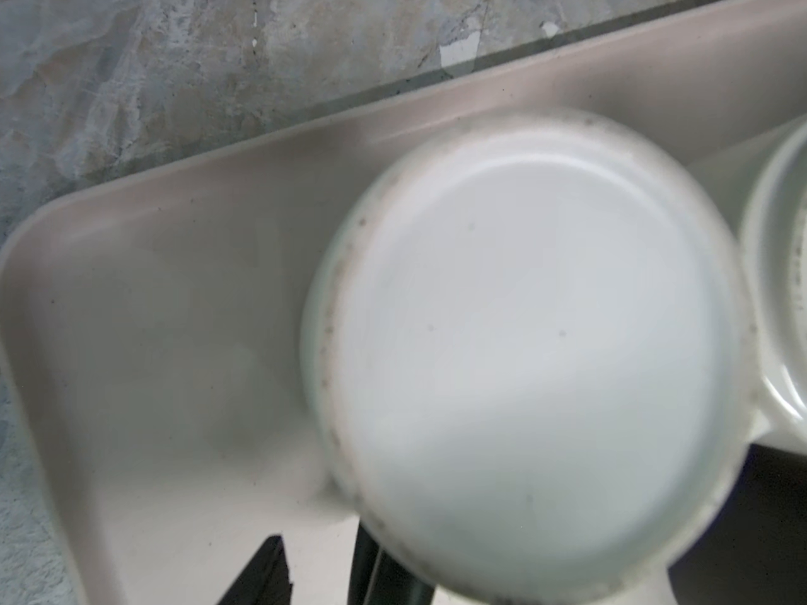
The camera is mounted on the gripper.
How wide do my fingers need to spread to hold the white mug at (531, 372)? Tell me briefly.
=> Best guess: 6.6 centimeters.
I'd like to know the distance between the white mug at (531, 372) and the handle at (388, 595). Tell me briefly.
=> approx 6.9 centimeters
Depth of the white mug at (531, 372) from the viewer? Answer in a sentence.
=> It's roughly 6.1 centimeters from the lens.
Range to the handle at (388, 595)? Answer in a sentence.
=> It's roughly 9.9 centimeters from the lens.
